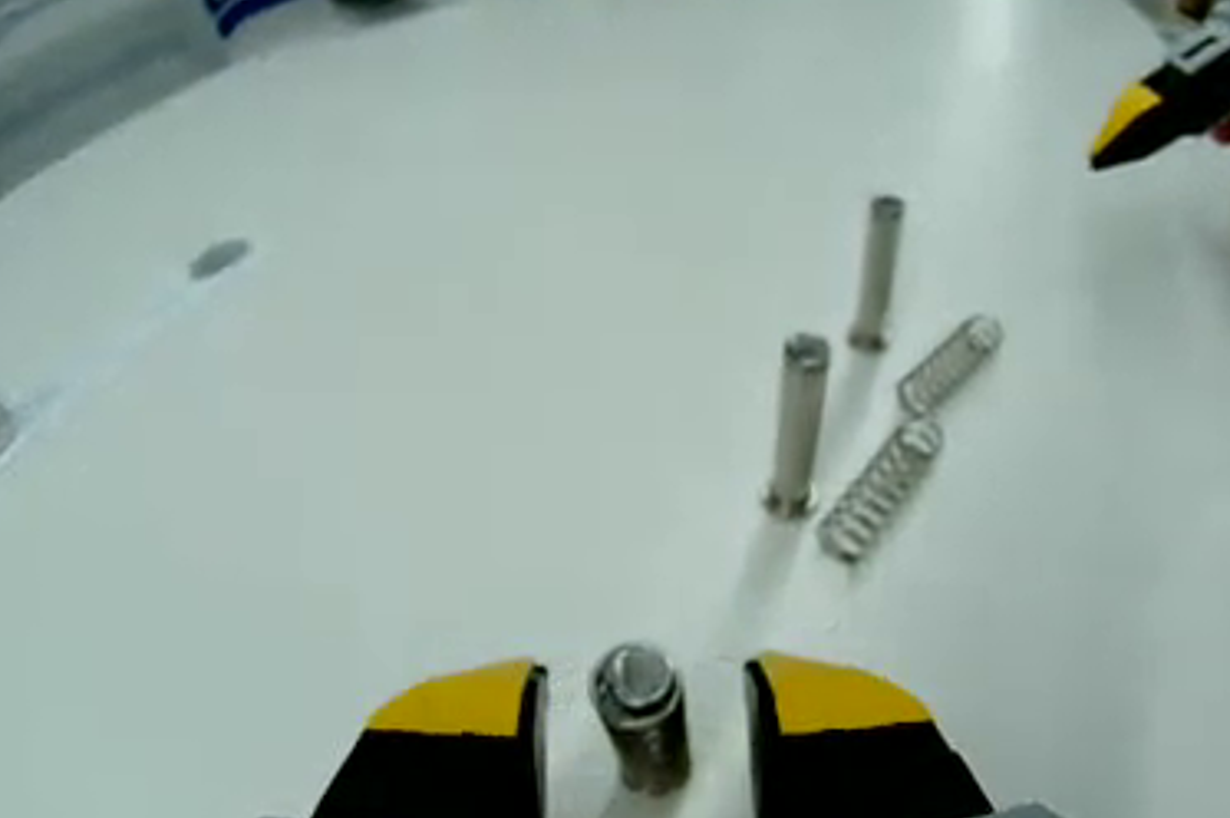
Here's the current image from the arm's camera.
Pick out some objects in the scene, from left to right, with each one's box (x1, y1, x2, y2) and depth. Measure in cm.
metal cylinder: [590, 643, 689, 795], 10.1 cm
metal cylinder: [765, 333, 831, 518], 16.1 cm
metal spring: [818, 419, 943, 564], 19.0 cm
metal cylinder: [847, 195, 904, 353], 21.5 cm
metal spring: [897, 317, 1002, 416], 22.4 cm

